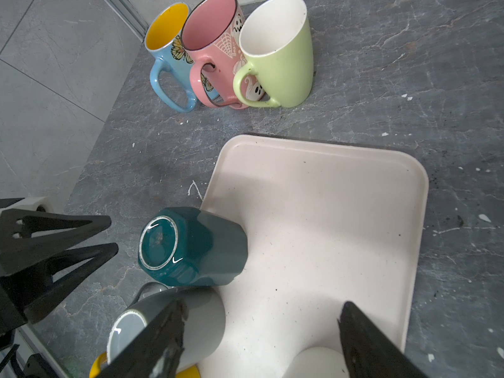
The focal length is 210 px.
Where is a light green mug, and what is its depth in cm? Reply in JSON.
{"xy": [278, 24], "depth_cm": 27.2}
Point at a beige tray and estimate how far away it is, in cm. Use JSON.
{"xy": [326, 205], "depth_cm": 26.0}
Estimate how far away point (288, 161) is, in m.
0.298
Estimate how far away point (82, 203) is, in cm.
46.6
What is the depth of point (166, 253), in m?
0.194
